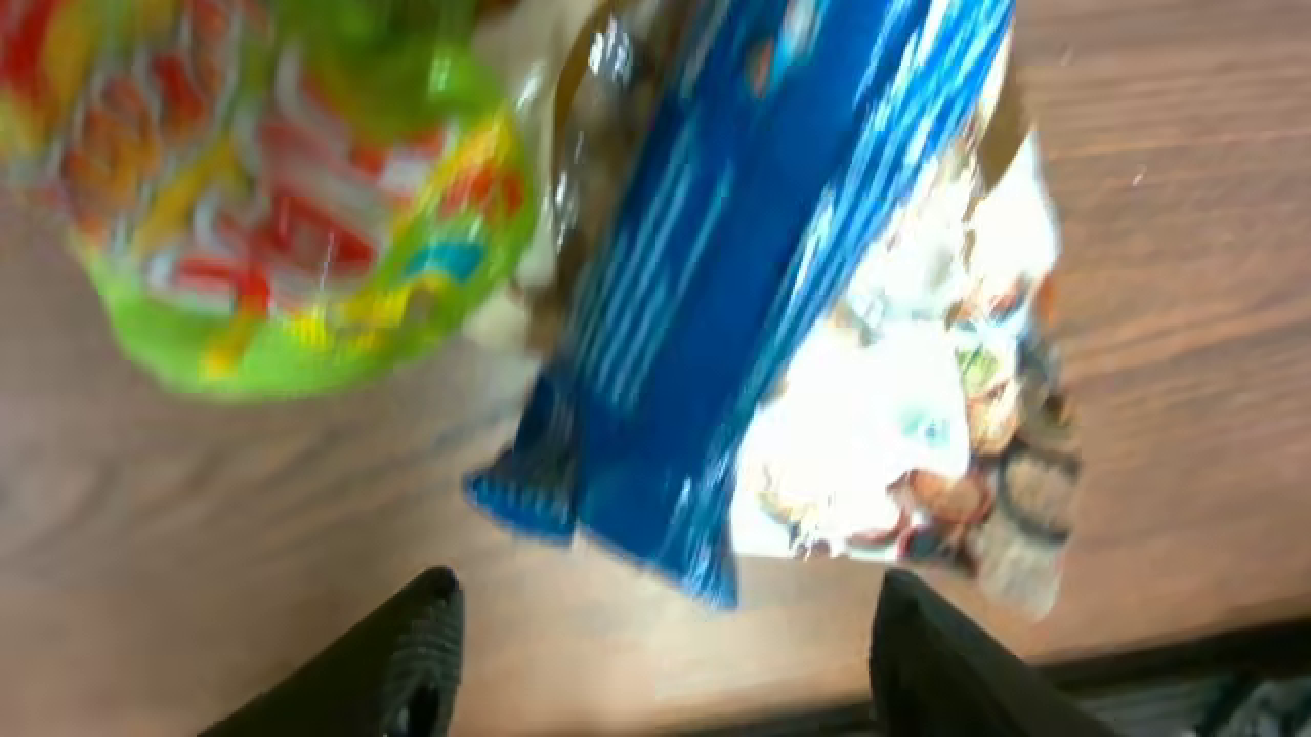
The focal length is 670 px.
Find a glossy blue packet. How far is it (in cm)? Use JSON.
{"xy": [822, 95], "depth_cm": 8.8}
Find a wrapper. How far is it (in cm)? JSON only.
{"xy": [271, 150], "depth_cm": 9.3}
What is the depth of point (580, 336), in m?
0.113
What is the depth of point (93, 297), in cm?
16.2
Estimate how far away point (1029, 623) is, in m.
0.300
